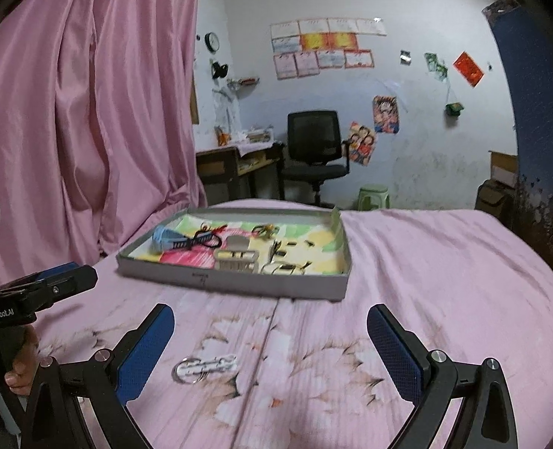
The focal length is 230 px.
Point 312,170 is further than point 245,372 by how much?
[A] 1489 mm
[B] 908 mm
A
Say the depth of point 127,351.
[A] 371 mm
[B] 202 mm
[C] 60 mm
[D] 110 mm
C
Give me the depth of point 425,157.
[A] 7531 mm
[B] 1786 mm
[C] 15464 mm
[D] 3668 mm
B
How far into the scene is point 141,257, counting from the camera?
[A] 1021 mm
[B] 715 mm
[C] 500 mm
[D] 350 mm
D
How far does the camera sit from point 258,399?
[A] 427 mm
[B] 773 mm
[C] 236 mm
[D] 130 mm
D
